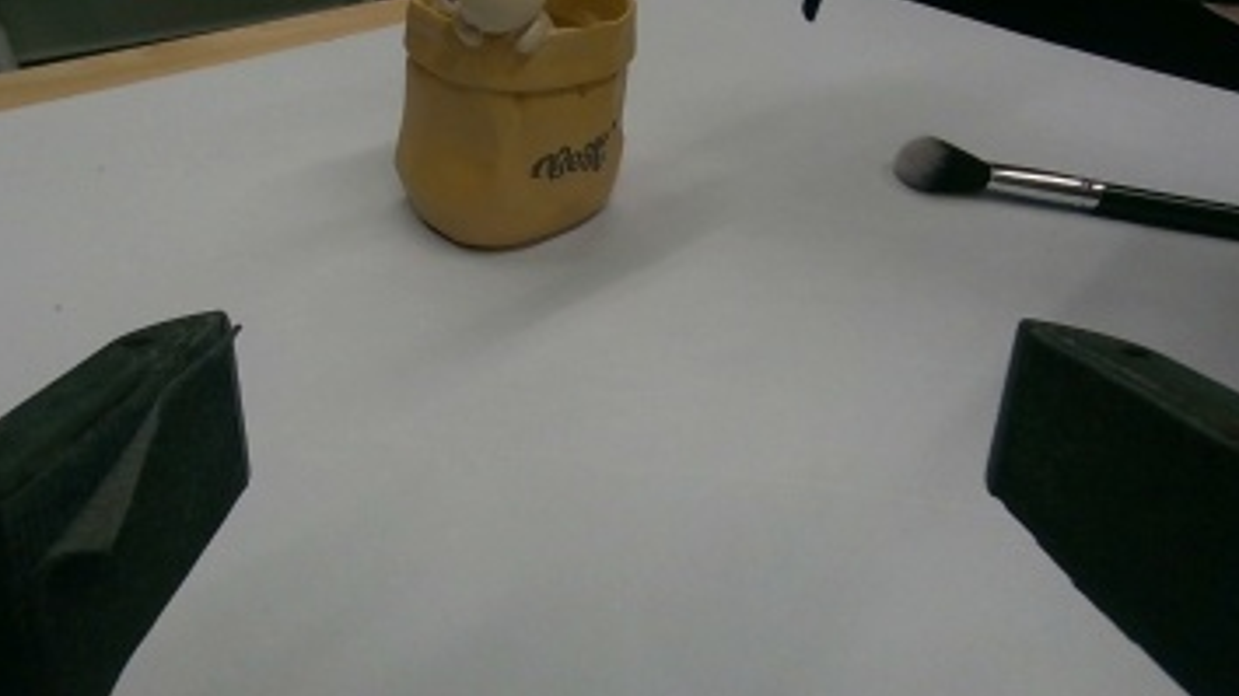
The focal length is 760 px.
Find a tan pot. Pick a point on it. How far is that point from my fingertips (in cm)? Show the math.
Where the fingertips would meet: pixel (604, 356), depth ≈ 11.4 cm
Tan pot: pixel (509, 124), depth ≈ 24.3 cm
Ahead = object depth - fingertip depth = 24.3 - 11.4 = 12.9 cm
Right of the fingertips ≈ -1.9 cm
Down from the fingertips ≈ -6.5 cm
Straight-line distance = sqrt(ahead^2 + right^2 + down^2) = sqrt(12.9^2 + (-1.9)^2 + (-6.5)^2) = 14.6 cm
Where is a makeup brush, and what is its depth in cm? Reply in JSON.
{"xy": [939, 169], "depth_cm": 32.1}
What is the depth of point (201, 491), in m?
0.076
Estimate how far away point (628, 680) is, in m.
0.157
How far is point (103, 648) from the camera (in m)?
0.062
